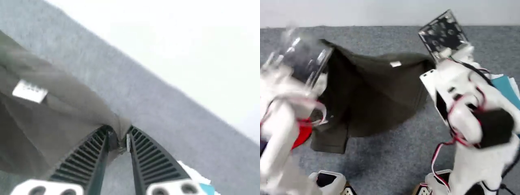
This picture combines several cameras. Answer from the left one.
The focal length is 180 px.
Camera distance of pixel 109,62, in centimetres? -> 52.5 cm
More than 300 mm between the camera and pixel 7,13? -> yes
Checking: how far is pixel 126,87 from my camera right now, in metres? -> 0.499 m
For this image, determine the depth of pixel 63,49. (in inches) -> 19.4 in
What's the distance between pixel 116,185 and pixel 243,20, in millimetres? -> 402 mm
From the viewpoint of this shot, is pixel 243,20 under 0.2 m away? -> no
